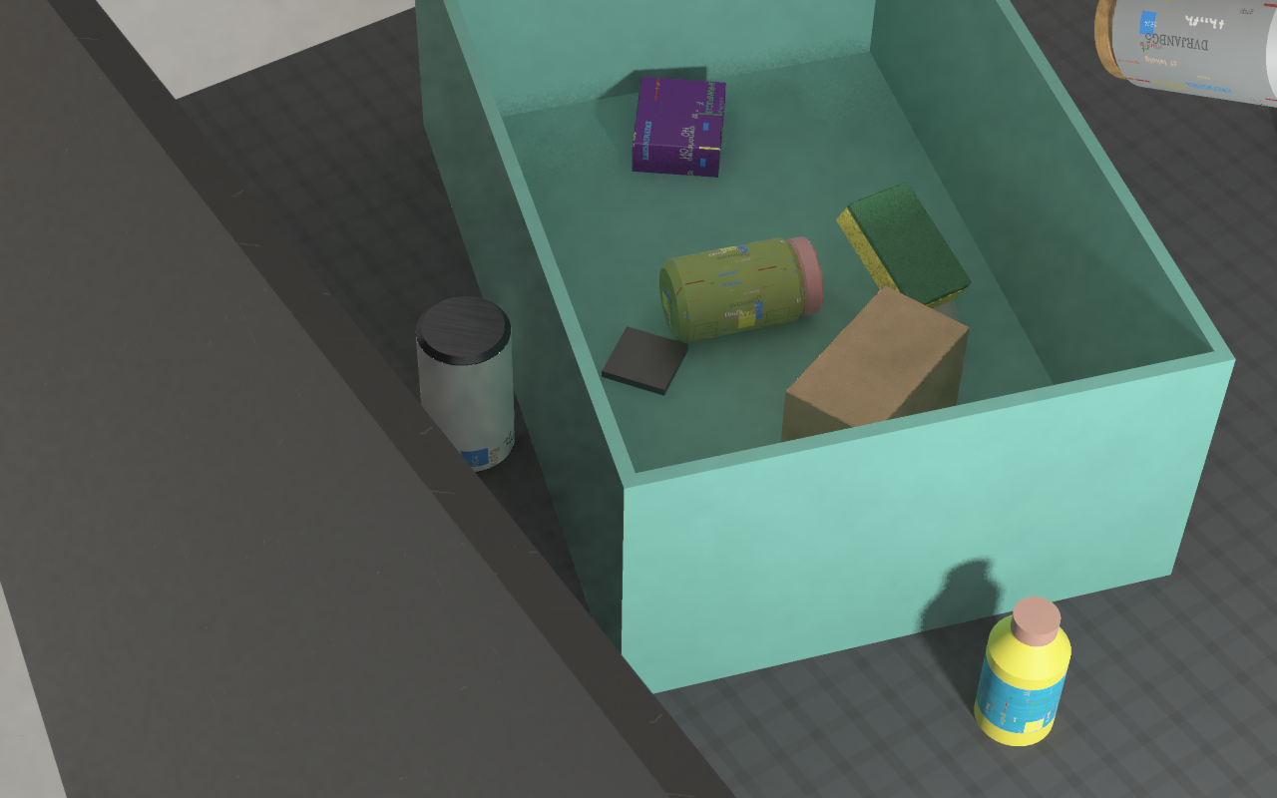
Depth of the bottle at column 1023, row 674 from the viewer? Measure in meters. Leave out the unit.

1.47

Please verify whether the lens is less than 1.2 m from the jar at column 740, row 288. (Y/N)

N.

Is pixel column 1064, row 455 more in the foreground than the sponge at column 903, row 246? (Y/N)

Y.

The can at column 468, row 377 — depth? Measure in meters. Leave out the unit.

1.60

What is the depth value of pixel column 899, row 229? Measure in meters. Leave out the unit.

1.72

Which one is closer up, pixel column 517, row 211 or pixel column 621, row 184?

pixel column 517, row 211

